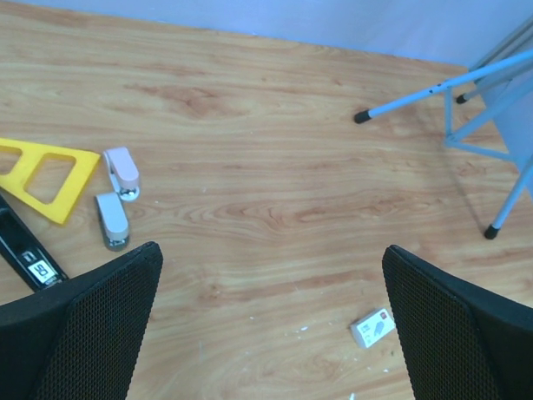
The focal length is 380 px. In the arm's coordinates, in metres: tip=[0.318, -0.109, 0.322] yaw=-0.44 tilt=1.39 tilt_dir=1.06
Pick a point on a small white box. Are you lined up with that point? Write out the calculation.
Small white box: at (371, 328)
Spot straight below the gripper: (170, 346)
Offset right in the image: about 0.250 m
Offset up in the image: about 0.037 m
Image right, in the arm's axes = (cos(yaw), sin(yaw)) = (cos(-0.44), sin(-0.44)) = (0.905, -0.426)
Image up, in the arm's axes = (-sin(yaw), cos(yaw)) = (0.426, 0.905)
Move = offset right * image right + offset up * image up = 0.250 * (0.905, -0.426) + 0.037 * (0.426, 0.905) = (0.242, -0.073) m
New position = tip + move = (0.318, -0.109) + (0.242, -0.073) = (0.560, -0.182) m
Length of the move = sqrt(0.242^2 + (-0.073)^2) = 0.253 m
Lined up (within 0.02 m)? 0.253 >= 0.02, so no
